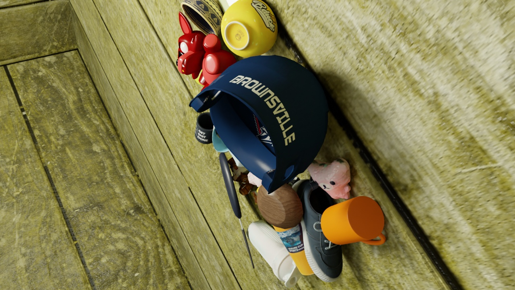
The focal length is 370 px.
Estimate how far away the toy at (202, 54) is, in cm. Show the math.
Edges: (179, 23), (236, 61)
Actual size parallel to the image plane ≈ 17.1 cm
Apparent size = √((236 - 179)² + (61 - 23)²) = 69 px
Depth = focal length × actual size / apparent size = 370 × 17.1 / 69 = 91.7 cm
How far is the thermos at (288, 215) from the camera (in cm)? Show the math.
Edges: (262, 185), (307, 275)
Actual size parallel to the image plane ≈ 23.5 cm
Apparent size = √((307 - 262)² + (275 - 185)²) = 101 px
Depth = focal length × actual size / apparent size = 370 × 23.5 / 101 = 86.1 cm
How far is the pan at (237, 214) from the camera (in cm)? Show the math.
Edges: (224, 153), (252, 267)
Actual size parallel to the image plane ≈ 34.5 cm
Apparent size = √((252 - 224)² + (267 - 153)²) = 117 px
Depth = focal length × actual size / apparent size = 370 × 34.5 / 117 = 109.1 cm
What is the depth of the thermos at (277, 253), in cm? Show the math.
Edges: (252, 222), (297, 282)
Actual size parallel to the image plane ≈ 20.9 cm
Apparent size = √((297 - 252)² + (282 - 222)²) = 75 px
Depth = focal length × actual size / apparent size = 370 × 20.9 / 75 = 103.1 cm
